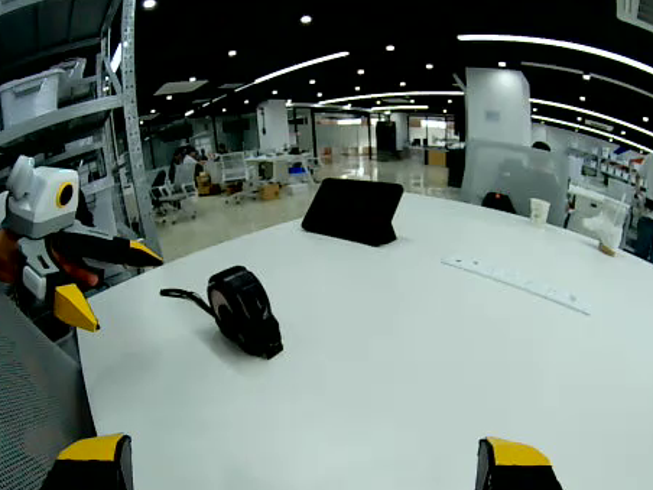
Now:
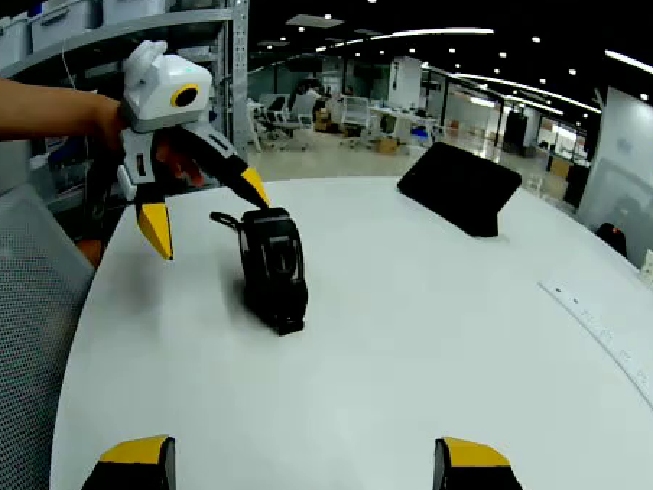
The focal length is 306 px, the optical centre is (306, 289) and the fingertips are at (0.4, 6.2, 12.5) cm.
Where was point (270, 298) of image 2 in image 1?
[256, 331]
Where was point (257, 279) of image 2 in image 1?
[240, 322]
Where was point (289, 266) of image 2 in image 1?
[263, 305]
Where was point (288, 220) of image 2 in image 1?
[247, 272]
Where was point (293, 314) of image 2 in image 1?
[273, 340]
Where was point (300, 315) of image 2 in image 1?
[279, 339]
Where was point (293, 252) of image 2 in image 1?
[262, 293]
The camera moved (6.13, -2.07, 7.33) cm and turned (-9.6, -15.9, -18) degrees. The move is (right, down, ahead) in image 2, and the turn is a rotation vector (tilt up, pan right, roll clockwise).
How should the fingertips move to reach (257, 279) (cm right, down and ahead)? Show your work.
Same point in image 1: (240, 322)
Lens distortion: small
Without the rotation = (240, 322) rotated by (9.6, 15.9, 18) degrees = (326, 263)
Parallax in x = 326 - 257 = 69 px
Pixels from centre = 326 - 306 = 20 px
Depth = (focal length * move right - pixels from centre * move ahead) / parallax = (306 * 6.13 - 20 * 7.33) / 69 = (1875.78 - 146.6) / 69 = 1729.18 / 69 = 25.1 cm
Right of the camera = (x - centre x) * depth / focal length = (257 - 306) * 25.1 / 306 = -4.0 cm
Down from the camera = (y - centre y) * depth / focal length = (279 - 289) * 25.1 / 306 = -0.8 cm
Offset = (right, down, depth) - fingertips = (-4.0, -0.8, 25.1) - (0.4, 6.2, 12.5) = (-4.4, -7.0, 12.6) cm
Would closing now pinch that exact spot? no
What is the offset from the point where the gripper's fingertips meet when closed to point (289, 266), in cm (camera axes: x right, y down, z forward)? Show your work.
Same point in image 1: (263, 305)
Lens distortion: small
Without the rotation = (263, 305) rotated by (9.6, 15.9, 18) degrees = (353, 253)
Parallax in x = 353 - 289 = 64 px
Pixels from centre = 353 - 306 = 47 px
Depth = (focal length * move right - pixels from centre * move ahead) / parallax = (306 * 6.13 - 47 * 7.33) / 64 = (1875.78 - 344.51) / 64 = 1531.27 / 64 = 23.9 cm
Right of the camera = (x - centre x) * depth / focal length = (289 - 306) * 23.9 / 306 = -1.3 cm
Down from the camera = (y - centre y) * depth / focal length = (266 - 289) * 23.9 / 306 = -1.8 cm
Offset = (right, down, depth) - fingertips = (-1.3, -1.8, 23.9) - (0.4, 6.2, 12.5) = (-1.7, -8.0, 11.4) cm
Would closing now pinch that exact spot? no
